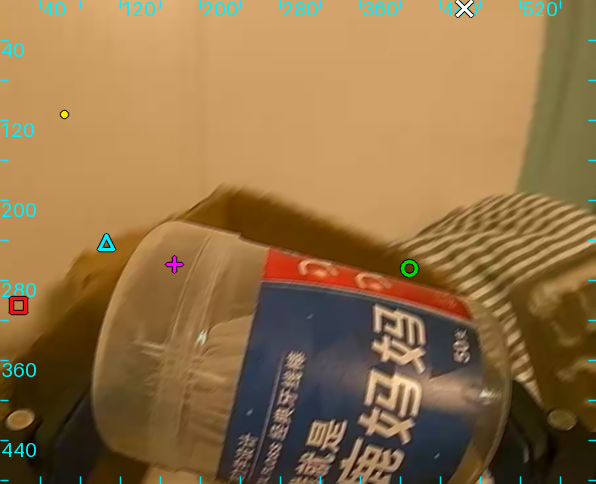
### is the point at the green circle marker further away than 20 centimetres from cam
Yes

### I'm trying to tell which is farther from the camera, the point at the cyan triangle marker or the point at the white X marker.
The point at the white X marker

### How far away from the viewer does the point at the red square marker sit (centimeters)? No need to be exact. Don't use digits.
Thirty centimetres

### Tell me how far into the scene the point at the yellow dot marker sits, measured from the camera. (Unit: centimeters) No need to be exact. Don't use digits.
Twenty-six centimetres

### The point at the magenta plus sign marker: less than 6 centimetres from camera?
No

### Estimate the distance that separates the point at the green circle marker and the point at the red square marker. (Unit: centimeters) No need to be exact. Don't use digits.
Thirty-five centimetres

